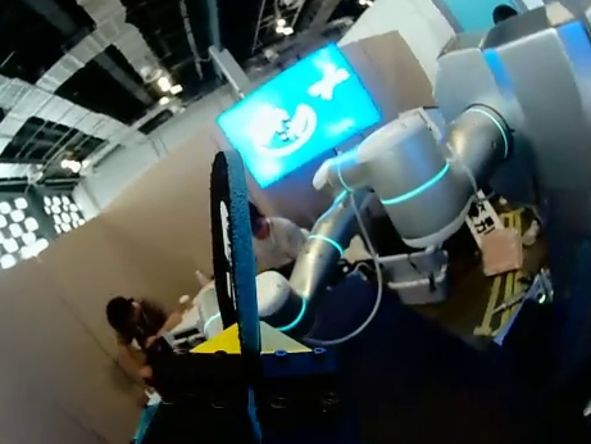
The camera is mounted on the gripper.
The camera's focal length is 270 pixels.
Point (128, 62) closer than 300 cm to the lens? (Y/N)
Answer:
N.
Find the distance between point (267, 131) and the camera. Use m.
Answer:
Around 1.848 m.
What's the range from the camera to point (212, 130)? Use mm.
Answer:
Around 2101 mm.
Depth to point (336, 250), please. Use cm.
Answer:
Around 63.7 cm.
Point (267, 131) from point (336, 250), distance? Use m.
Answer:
Around 1.433 m.
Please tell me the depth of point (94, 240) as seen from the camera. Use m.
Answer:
Around 2.128 m.
